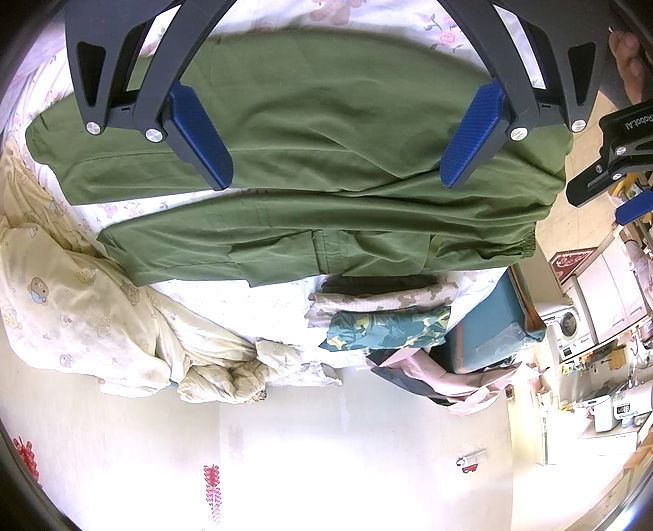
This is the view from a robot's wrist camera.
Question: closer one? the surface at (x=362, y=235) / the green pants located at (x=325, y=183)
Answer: The green pants located at (x=325, y=183)

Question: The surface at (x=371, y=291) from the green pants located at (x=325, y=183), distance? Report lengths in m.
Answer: ~0.294 metres

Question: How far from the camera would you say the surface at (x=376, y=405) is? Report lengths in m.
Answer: ~1.431 metres

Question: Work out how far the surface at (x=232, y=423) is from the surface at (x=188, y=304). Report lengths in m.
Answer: ~1.336 metres

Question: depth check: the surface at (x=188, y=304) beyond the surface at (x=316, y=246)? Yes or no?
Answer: Yes

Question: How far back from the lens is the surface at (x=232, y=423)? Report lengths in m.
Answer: ~1.414 metres

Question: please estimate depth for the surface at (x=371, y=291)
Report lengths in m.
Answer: ~0.545 metres

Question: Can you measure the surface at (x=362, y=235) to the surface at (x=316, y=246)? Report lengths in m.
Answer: ~0.088 metres

